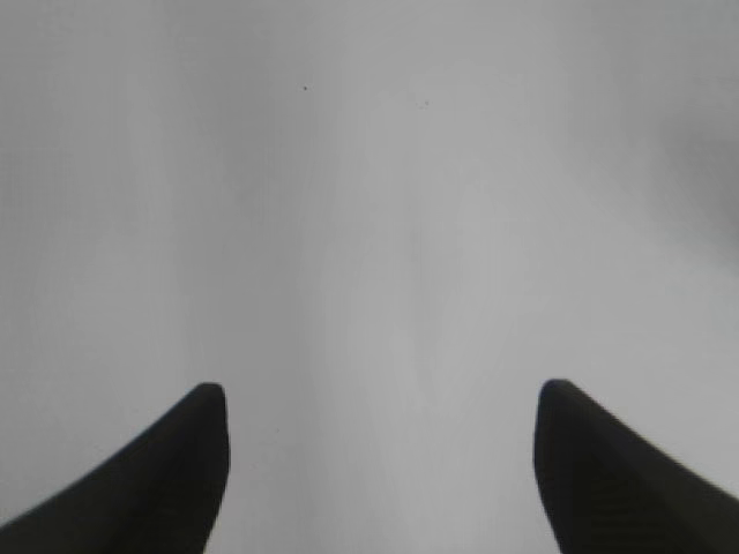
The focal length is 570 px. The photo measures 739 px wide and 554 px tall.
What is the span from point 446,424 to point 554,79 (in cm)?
20.6

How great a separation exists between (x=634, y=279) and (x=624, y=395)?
6.7 centimetres

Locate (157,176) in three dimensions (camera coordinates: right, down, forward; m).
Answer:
(-0.121, -0.047, 0.327)

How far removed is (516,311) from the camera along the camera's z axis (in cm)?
32.6

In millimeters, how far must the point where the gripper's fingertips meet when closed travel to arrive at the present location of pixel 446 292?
211

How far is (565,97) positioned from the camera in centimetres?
31.6

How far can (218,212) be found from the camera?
328 millimetres

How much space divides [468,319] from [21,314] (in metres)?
0.262

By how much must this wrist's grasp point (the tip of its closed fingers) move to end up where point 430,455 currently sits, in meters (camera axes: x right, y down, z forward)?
(0.033, 0.081, 0.217)

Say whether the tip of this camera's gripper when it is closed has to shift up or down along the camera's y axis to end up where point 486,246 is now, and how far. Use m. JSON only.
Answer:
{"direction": "up", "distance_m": 0.042}

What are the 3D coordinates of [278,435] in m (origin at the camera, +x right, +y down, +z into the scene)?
(-0.054, 0.106, 0.339)

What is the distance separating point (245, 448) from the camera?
1.116ft

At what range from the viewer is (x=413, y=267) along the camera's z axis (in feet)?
1.069

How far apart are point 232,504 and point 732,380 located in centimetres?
29.9

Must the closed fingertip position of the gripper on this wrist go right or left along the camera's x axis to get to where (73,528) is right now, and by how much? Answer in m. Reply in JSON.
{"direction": "left", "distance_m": 0.040}

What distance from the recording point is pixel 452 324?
0.328 meters

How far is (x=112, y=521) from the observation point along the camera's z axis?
0.073 meters

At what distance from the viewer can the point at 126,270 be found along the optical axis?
332mm

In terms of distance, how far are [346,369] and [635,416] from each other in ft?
0.552

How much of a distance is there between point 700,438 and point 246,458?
0.264 meters

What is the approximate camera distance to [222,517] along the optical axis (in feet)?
1.128

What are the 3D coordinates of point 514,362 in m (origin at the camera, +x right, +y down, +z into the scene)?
(0.084, 0.061, 0.329)
